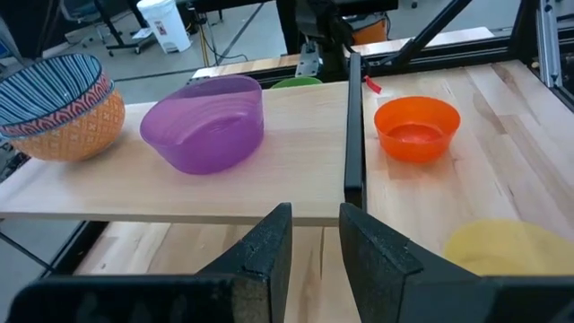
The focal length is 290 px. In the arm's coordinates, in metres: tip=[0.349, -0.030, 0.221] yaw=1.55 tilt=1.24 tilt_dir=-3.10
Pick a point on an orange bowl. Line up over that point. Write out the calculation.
Orange bowl: at (415, 127)
Going straight down, the gripper lands: below the image
Offset right in the image ≈ 0.161 m
Offset up in the image ≈ 0.328 m
Image right, in the arm's axes = (cos(yaw), sin(yaw)) = (cos(1.55), sin(1.55)) = (0.021, 1.000)
Image up, in the arm's axes = (-sin(yaw), cos(yaw)) = (-1.000, 0.021)
Move = offset right × image right + offset up × image up = 0.161 × (0.021, 1.000) + 0.328 × (-1.000, 0.021) = (-0.325, 0.168) m
Goal = tip + move = (0.349, -0.030) + (-0.325, 0.168) = (0.024, 0.138) m
Length of the move = √((-0.325)² + 0.168²) = 0.366 m
Lined up before moving (within 0.02 m)? 0.366 ≥ 0.02, so no
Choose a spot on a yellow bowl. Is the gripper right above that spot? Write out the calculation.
Yellow bowl: at (504, 251)
Going straight down, the gripper lands: below the image
Offset right in the image ≈ 0.182 m
Offset up in the image ≈ 0.105 m
Image right, in the arm's axes = (cos(yaw), sin(yaw)) = (cos(1.55), sin(1.55)) = (0.021, 1.000)
Image up, in the arm's axes = (-sin(yaw), cos(yaw)) = (-1.000, 0.021)
Move = offset right × image right + offset up × image up = 0.182 × (0.021, 1.000) + 0.105 × (-1.000, 0.021) = (-0.101, 0.184) m
Goal = tip + move = (0.349, -0.030) + (-0.101, 0.184) = (0.248, 0.154) m
Length of the move = √((-0.101)² + 0.184²) = 0.210 m
Lined up (within 0.02 m)? 0.210 ≥ 0.02, so no
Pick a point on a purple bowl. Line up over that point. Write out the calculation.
Purple bowl: at (205, 123)
Going straight down, the gripper lands: below the image
Offset right in the image ≈ -0.117 m
Offset up in the image ≈ 0.206 m
Image right, in the arm's axes = (cos(yaw), sin(yaw)) = (cos(1.55), sin(1.55)) = (0.021, 1.000)
Image up, in the arm's axes = (-sin(yaw), cos(yaw)) = (-1.000, 0.021)
Move = offset right × image right + offset up × image up = -0.117 × (0.021, 1.000) + 0.206 × (-1.000, 0.021) = (-0.208, -0.113) m
Goal = tip + move = (0.349, -0.030) + (-0.208, -0.113) = (0.141, -0.143) m
Length of the move = √((-0.208)² + (-0.113)²) = 0.237 m
Lined up before moving (within 0.02 m)? 0.237 ≥ 0.02, so no
